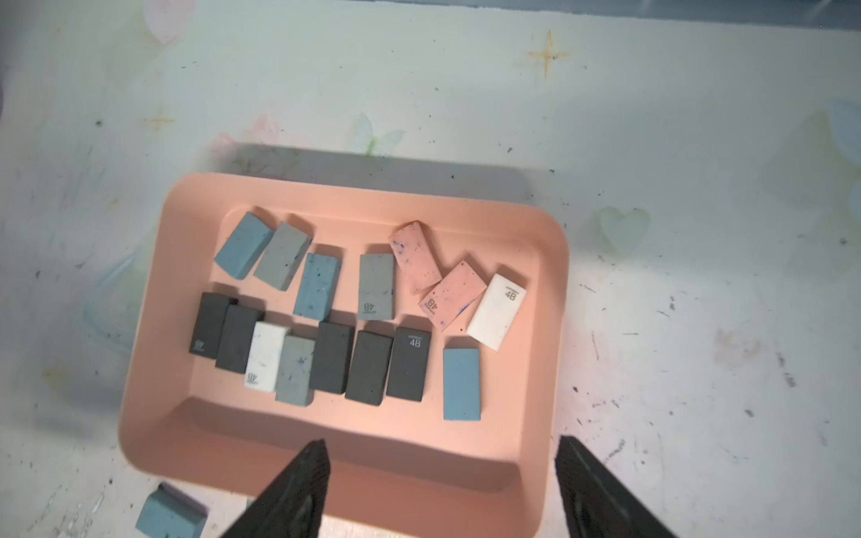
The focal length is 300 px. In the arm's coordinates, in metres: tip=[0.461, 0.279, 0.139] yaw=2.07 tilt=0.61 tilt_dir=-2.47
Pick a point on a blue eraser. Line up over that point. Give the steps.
Blue eraser: pixel (462, 383)
Going straight down, the gripper lands at: (454, 381)
Offset right in the picture ≈ 0.005 m
Offset up in the picture ≈ -0.002 m
Picture right, in the arm's axes = (cos(yaw), sin(yaw)) = (cos(2.07), sin(2.07)) = (-0.479, 0.878)
Picture up, in the arm's axes = (-sin(yaw), cos(yaw)) = (-0.878, -0.479)
Move = offset right × picture right + offset up × picture up = 0.005 × (-0.479, 0.878) + (-0.002) × (-0.878, -0.479) = (-0.001, 0.005) m
New position = tip + move = (0.461, 0.279) + (-0.001, 0.005) = (0.460, 0.284) m
Distance to move = √((-0.001)² + 0.005²) = 0.005 m
Lined up before the move (within 0.02 m)? 0.005 < 0.02, so yes
